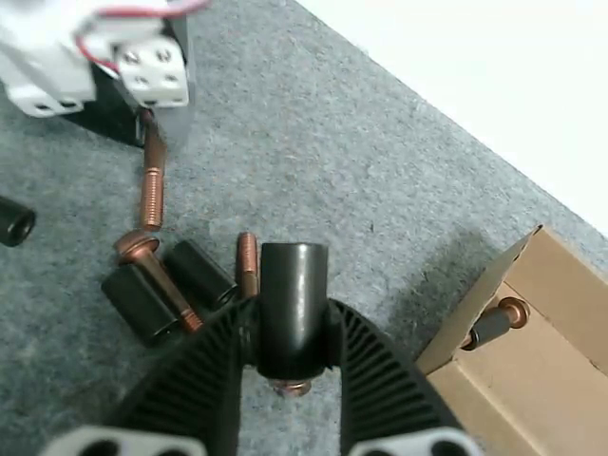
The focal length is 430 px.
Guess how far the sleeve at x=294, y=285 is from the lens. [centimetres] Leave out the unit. 11.9
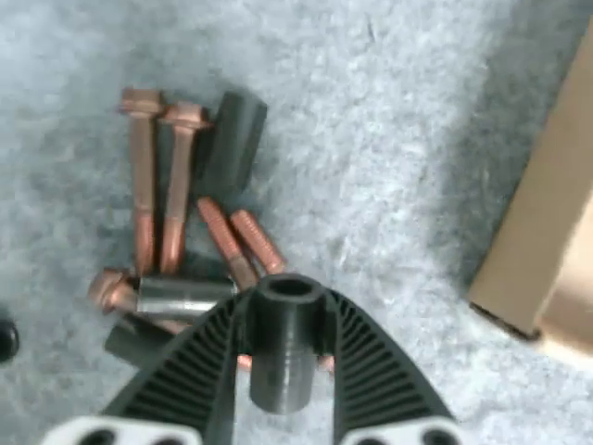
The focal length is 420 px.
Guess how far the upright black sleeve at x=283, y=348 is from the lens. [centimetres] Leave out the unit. 11.5
